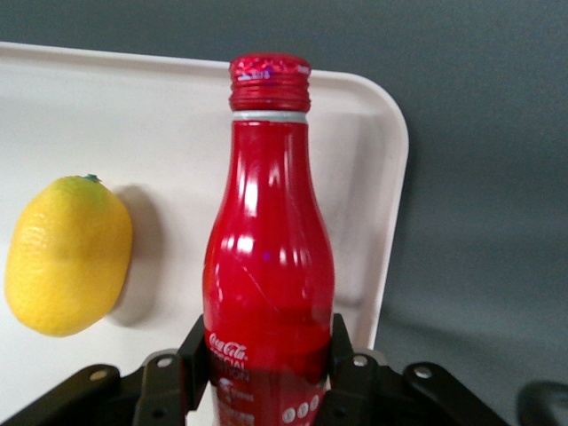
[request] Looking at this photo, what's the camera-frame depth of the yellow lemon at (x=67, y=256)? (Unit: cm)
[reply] roughly 15.2 cm
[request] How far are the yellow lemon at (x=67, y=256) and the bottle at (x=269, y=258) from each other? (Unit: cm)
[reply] roughly 10.5 cm
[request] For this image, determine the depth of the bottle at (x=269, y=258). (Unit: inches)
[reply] roughly 4.1 in
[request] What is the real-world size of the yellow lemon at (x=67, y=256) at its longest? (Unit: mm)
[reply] roughly 77 mm
